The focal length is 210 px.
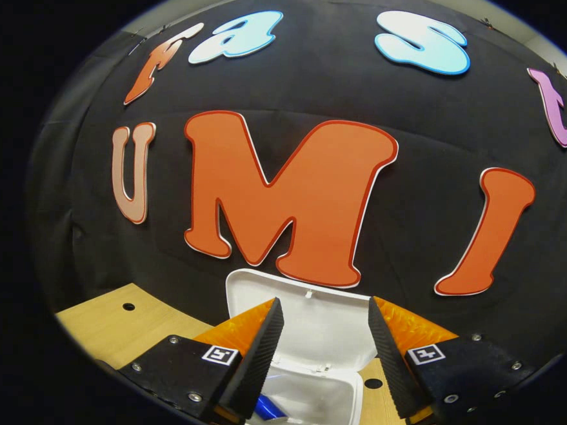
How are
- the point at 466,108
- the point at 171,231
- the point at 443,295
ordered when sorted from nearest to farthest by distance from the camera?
1. the point at 466,108
2. the point at 443,295
3. the point at 171,231

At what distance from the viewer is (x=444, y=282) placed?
0.267 metres

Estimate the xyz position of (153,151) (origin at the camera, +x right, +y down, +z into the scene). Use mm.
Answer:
(-290, -144, 363)

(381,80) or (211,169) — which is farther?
(211,169)

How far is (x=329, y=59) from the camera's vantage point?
0.231m

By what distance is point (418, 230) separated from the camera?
259 millimetres

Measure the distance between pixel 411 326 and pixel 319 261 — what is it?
0.744ft

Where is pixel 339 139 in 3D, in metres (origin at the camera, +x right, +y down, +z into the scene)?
(0.072, -0.111, 0.253)

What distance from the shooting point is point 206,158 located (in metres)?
0.319

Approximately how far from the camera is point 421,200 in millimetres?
246

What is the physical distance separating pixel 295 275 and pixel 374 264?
130mm

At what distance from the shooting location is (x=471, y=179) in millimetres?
211

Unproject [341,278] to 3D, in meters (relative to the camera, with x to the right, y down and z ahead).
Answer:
(0.090, 0.121, 0.308)

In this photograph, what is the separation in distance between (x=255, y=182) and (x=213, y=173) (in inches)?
3.15

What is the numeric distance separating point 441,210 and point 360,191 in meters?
0.133

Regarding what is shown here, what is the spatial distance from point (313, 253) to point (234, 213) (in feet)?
0.472

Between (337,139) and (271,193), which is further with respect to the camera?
(271,193)

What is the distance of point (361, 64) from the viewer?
219mm

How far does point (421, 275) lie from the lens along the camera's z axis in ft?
0.910

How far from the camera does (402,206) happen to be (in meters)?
0.257

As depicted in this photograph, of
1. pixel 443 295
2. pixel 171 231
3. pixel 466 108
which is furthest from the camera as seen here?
pixel 171 231

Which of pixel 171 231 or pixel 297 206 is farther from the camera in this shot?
pixel 171 231

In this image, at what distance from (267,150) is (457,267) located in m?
0.389
